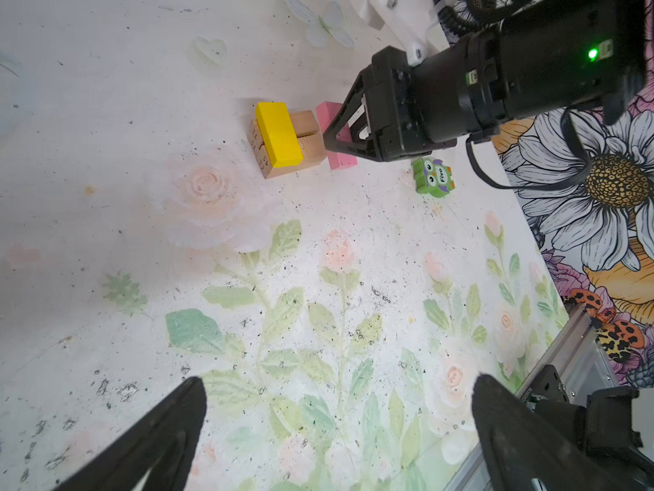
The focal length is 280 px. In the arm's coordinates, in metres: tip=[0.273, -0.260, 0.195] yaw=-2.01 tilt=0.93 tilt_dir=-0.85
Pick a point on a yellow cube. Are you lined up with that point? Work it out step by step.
Yellow cube: at (275, 125)
Spot straight below the gripper: (240, 367)
Error right in the image ≈ 0.001 m
Error up in the image ≈ 0.209 m
Image right, in the arm's axes = (cos(yaw), sin(yaw)) = (cos(-2.01), sin(-2.01)) = (-0.425, -0.905)
Image up, in the arm's axes = (-sin(yaw), cos(yaw)) = (0.905, -0.425)
Move = error right × image right + error up × image up = 0.001 × (-0.425, -0.905) + 0.209 × (0.905, -0.425) = (0.189, -0.090) m
Target = tip + move = (0.273, -0.260) + (0.189, -0.090) = (0.462, -0.350) m
Length of the move = √(0.189² + (-0.090)²) = 0.209 m
Lined up (within 0.02 m)? 0.209 ≥ 0.02, so no
